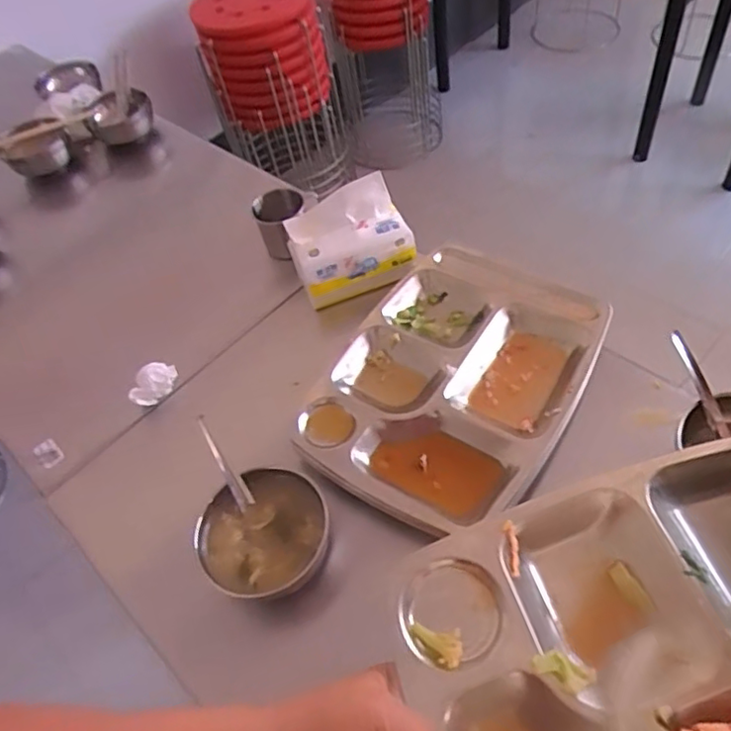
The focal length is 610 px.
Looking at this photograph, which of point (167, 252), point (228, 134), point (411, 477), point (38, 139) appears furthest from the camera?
point (228, 134)

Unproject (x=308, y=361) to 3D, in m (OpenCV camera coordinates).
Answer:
(-0.071, -0.005, 0.759)

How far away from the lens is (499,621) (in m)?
0.37

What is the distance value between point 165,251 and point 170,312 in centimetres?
19.1

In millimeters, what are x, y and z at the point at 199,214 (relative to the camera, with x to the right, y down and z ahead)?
(-354, -323, 1305)

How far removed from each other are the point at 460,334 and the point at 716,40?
2.23 metres

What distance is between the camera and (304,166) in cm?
226.0

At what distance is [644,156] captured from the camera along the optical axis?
2137 mm

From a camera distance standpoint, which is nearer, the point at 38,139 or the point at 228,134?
the point at 38,139

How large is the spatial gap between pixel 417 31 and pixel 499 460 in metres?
1.74

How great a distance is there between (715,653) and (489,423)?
0.31 meters

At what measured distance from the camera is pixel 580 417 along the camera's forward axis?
26.96 inches

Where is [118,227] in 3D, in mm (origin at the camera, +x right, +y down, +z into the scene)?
(-521, -293, 1298)

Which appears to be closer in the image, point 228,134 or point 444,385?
point 444,385

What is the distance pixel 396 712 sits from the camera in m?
0.32

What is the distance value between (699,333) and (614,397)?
108.8 cm

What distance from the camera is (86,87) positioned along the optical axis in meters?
1.19

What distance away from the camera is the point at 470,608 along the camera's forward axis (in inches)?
14.78

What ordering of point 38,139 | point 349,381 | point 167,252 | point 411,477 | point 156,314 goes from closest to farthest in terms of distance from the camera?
point 411,477 < point 349,381 < point 38,139 < point 167,252 < point 156,314

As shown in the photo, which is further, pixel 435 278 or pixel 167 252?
pixel 167 252

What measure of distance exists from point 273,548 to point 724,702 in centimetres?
37.6

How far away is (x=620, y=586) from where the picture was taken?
1.282 ft

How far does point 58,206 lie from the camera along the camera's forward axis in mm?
1190
